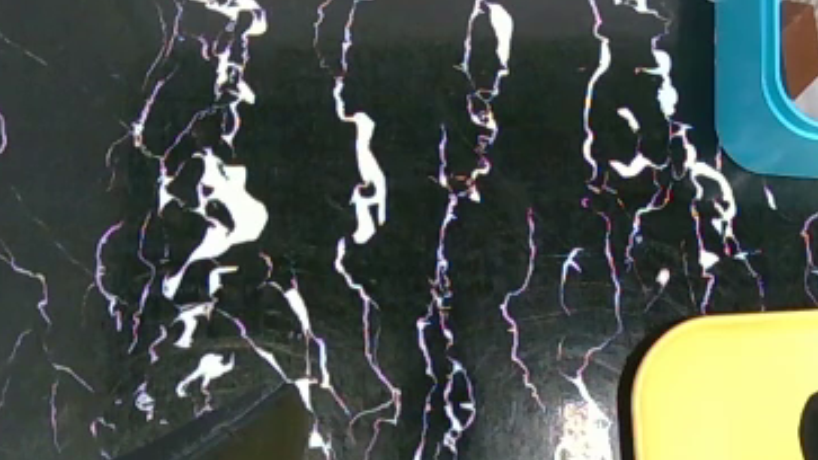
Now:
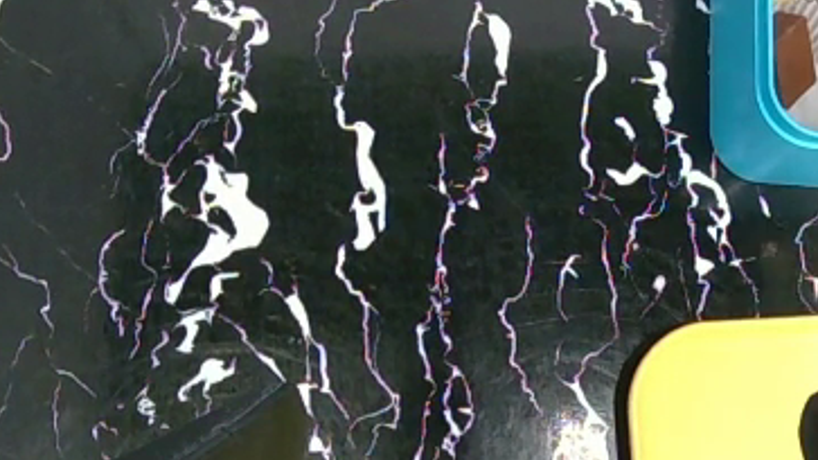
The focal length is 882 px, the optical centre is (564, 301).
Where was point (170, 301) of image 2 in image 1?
[168, 295]
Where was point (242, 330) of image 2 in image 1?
[241, 325]
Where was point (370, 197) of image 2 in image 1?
[370, 190]
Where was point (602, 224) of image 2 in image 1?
[606, 217]
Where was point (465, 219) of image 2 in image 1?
[466, 212]
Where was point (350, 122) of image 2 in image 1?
[349, 114]
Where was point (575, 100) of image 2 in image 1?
[578, 90]
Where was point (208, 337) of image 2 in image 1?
[206, 332]
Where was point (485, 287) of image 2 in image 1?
[487, 281]
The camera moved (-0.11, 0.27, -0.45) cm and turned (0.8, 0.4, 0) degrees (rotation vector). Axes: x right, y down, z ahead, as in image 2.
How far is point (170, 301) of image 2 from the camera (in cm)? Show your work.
Same point in image 1: (168, 295)
Lens distortion: small
With the camera's turn undone = (168, 295) rotated by (-0.8, -0.4, 0) degrees = (161, 307)
Parallax in x = 161 − 170 = -9 px, too small to triangulate
Depth ≈ 33.2 cm
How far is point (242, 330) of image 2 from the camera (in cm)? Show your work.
Same point in image 1: (241, 325)
Lens distortion: small
With the camera's turn undone = (241, 325) rotated by (-0.8, -0.4, 0) degrees = (234, 337)
Parallax in x = 234 − 242 = -8 px, too small to triangulate
Depth ≈ 33.5 cm
